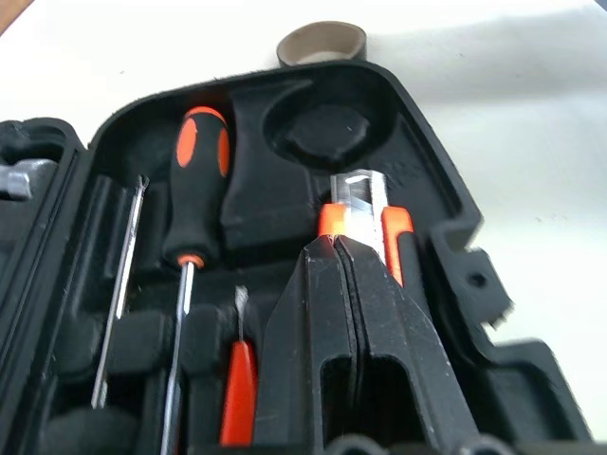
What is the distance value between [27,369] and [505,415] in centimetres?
12.6

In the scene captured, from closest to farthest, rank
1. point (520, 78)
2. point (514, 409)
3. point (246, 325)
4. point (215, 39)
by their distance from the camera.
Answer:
point (514, 409) < point (246, 325) < point (520, 78) < point (215, 39)

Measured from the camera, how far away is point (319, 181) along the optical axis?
14.3 centimetres

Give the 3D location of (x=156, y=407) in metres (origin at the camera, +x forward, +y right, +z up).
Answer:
(0.102, -0.040, -0.049)

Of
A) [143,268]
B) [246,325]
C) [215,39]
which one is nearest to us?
[246,325]

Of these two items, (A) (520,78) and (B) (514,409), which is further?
(A) (520,78)

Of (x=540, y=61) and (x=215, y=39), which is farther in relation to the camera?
(x=215, y=39)

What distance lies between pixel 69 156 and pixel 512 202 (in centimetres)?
18.3

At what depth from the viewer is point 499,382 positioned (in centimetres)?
9.0

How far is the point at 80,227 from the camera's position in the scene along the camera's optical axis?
0.139 m

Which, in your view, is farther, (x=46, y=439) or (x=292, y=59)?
(x=292, y=59)

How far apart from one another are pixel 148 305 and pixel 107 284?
18 mm

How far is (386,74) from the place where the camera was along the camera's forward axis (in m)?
0.160

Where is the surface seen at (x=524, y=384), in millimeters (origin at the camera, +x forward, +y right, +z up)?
(88, 53, -37)

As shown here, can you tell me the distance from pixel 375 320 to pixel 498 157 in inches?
4.92

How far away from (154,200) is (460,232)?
0.117 metres

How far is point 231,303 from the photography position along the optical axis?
120 mm

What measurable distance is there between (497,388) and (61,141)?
7.76 inches

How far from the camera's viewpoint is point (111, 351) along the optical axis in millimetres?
111

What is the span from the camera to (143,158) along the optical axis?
0.169 metres

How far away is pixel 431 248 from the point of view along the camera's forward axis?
114mm

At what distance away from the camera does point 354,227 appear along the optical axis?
0.113 m

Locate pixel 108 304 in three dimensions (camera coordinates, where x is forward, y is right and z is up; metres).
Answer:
(0.128, -0.067, -0.026)
